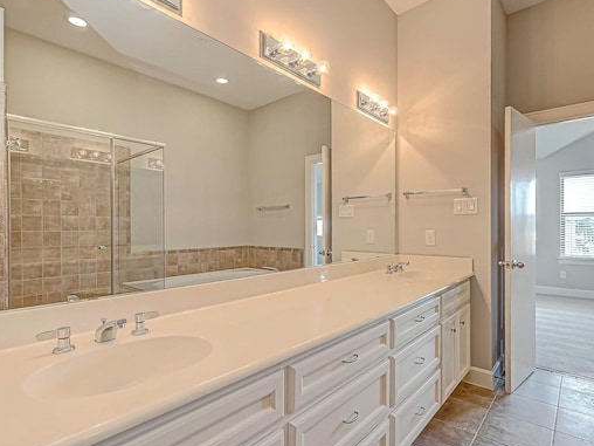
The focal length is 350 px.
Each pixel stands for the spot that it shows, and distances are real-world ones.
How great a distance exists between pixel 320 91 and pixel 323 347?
1590mm

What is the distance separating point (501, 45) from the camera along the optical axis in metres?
2.99

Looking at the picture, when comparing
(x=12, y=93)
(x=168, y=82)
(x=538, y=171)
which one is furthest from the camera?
(x=538, y=171)

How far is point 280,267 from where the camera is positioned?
1.85 metres

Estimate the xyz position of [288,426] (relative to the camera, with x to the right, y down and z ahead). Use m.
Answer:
(-0.03, 0.58, 0.99)

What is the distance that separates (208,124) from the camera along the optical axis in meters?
1.53

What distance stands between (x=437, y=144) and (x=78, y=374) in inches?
109

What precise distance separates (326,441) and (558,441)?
5.24 ft

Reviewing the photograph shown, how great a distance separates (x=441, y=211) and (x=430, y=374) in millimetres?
1331

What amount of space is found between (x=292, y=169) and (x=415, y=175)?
4.64 feet

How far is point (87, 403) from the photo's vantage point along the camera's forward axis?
65 cm

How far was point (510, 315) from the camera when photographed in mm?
2487

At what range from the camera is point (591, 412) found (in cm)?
227

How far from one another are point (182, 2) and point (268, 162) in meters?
0.75

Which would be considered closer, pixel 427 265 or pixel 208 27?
pixel 208 27

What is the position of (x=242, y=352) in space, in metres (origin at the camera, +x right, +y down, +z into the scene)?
(-0.15, 0.35, 0.94)

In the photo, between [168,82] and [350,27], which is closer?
[168,82]

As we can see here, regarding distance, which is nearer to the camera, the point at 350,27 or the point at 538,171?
the point at 350,27

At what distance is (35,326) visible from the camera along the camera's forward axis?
38.1 inches

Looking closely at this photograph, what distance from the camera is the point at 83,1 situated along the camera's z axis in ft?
3.71

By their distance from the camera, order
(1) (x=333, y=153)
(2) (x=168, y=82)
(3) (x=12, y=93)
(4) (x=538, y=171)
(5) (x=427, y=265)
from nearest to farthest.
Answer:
1. (3) (x=12, y=93)
2. (2) (x=168, y=82)
3. (1) (x=333, y=153)
4. (5) (x=427, y=265)
5. (4) (x=538, y=171)

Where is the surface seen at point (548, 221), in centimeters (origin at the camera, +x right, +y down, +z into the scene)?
(429, -1, 633)

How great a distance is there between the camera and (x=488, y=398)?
2445 mm
